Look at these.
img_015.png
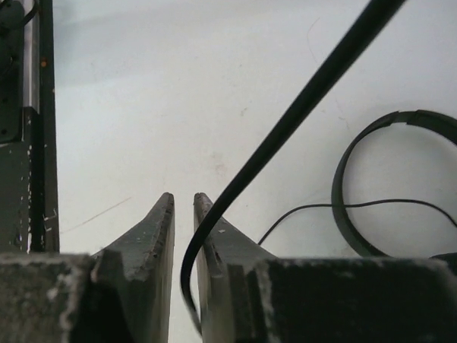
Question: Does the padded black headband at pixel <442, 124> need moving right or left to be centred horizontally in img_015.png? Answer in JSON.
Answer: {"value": "left"}

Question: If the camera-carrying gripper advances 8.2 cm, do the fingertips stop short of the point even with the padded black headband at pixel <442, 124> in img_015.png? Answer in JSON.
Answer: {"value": true}

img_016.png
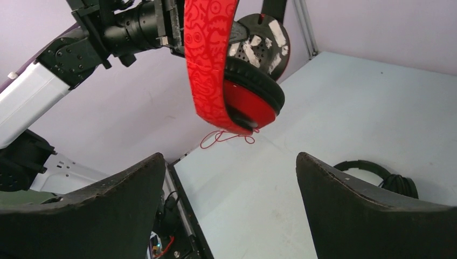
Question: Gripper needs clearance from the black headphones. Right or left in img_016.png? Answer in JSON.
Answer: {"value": "left"}

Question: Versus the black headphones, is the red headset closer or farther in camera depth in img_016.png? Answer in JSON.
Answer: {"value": "closer"}

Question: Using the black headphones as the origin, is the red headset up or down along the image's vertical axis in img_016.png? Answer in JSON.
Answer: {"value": "up"}

